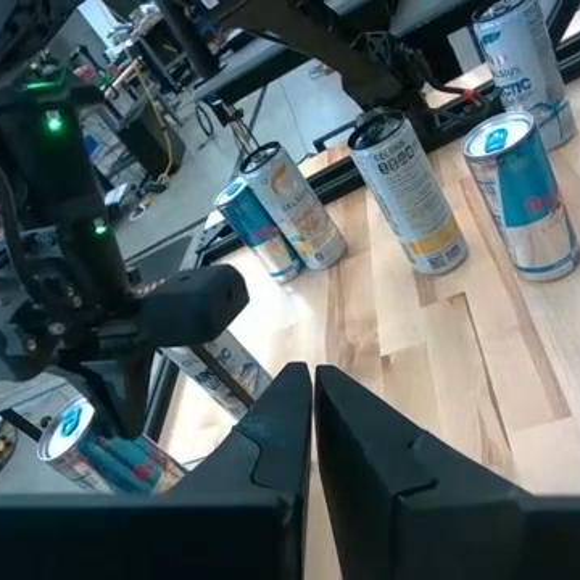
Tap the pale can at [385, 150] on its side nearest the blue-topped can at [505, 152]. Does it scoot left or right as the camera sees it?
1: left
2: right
1

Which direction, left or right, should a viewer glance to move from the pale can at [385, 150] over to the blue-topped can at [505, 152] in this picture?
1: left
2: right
2

